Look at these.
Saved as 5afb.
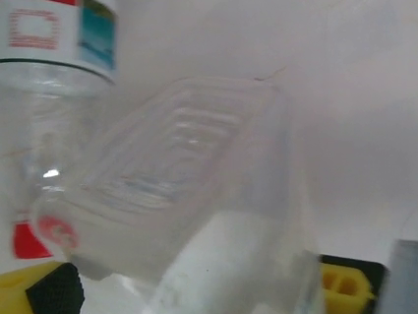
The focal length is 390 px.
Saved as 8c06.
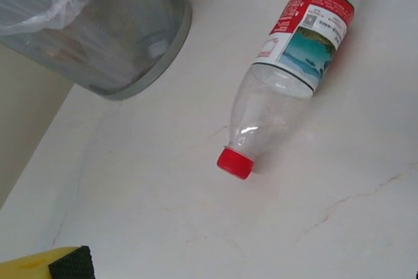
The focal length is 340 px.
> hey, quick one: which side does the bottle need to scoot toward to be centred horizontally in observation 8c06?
Left.
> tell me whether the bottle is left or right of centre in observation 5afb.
Left.
